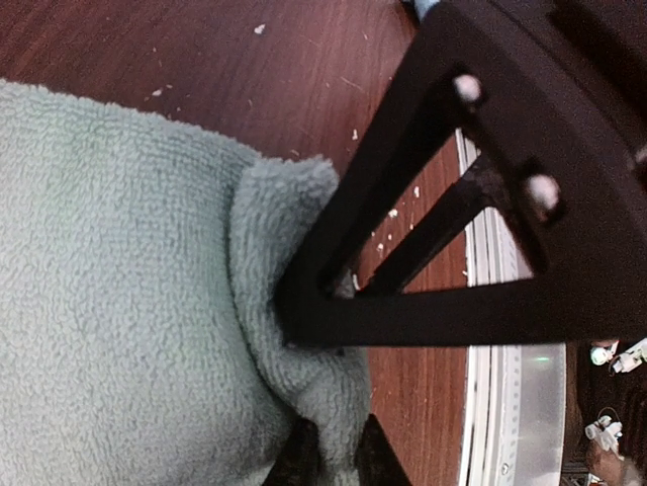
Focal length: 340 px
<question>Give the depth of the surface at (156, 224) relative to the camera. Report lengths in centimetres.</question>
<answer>6.9</answer>
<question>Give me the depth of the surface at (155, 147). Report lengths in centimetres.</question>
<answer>7.0</answer>
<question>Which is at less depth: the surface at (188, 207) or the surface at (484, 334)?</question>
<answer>surface at (484, 334)</answer>
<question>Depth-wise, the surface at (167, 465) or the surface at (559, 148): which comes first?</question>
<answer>surface at (559, 148)</answer>
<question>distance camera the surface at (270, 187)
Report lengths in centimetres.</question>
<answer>8.2</answer>
